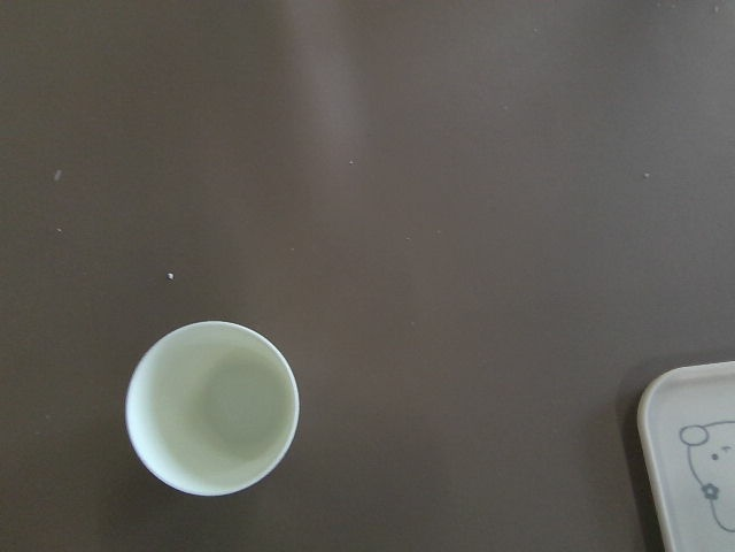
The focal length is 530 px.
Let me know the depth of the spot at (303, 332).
0.332 m

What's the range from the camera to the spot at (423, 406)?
0.326 m

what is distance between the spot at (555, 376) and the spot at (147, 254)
0.268 m

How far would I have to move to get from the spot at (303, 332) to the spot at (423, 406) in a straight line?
0.086 m

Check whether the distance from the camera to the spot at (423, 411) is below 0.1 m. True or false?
false

